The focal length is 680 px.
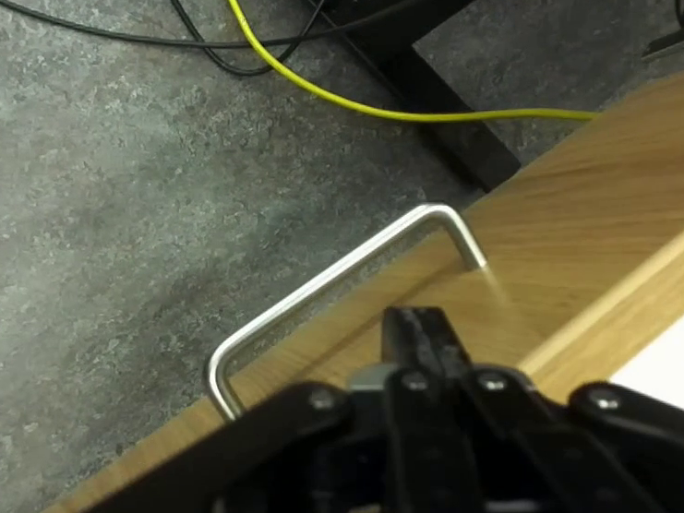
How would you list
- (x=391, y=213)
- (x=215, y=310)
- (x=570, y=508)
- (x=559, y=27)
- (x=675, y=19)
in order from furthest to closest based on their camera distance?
(x=675, y=19), (x=559, y=27), (x=391, y=213), (x=215, y=310), (x=570, y=508)

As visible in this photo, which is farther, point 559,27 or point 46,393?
point 559,27

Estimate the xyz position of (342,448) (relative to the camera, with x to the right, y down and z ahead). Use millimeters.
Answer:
(0, 34, 120)

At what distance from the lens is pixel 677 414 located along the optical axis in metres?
0.120

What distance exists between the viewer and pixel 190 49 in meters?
0.957

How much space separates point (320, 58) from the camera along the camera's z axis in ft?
3.314

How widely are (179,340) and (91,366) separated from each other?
125 mm

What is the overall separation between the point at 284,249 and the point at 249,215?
0.073 meters

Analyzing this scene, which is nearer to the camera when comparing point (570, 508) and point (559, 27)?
point (570, 508)

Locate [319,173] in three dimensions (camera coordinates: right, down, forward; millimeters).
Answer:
(-35, -125, 1026)

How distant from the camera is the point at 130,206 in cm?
92.4

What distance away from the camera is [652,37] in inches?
49.29

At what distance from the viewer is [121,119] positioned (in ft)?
3.023

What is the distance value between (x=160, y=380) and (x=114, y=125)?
0.363 m

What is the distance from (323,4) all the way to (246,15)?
11.2 cm

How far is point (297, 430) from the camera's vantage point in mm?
111

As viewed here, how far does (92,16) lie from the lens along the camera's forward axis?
0.915 metres
